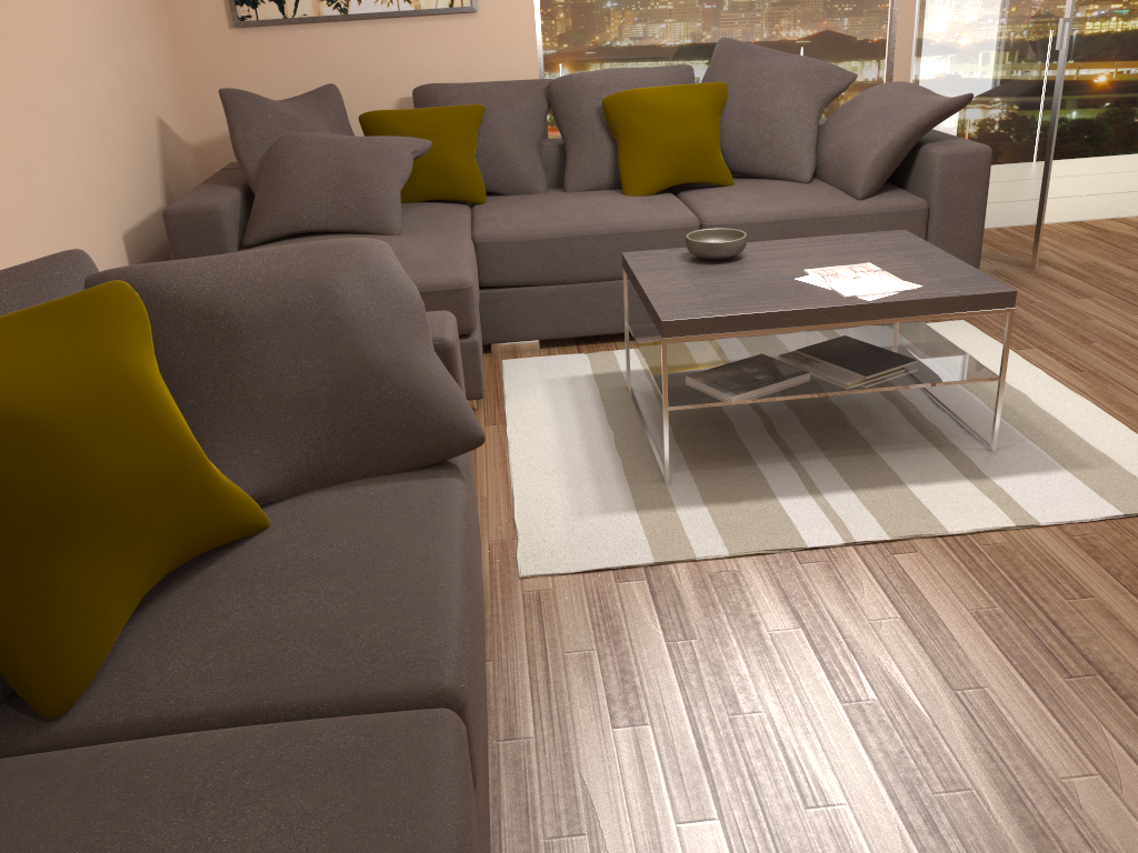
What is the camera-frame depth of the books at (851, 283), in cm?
322.9
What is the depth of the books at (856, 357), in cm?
336.9
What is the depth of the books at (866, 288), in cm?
321.6
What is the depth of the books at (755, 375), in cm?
328.1
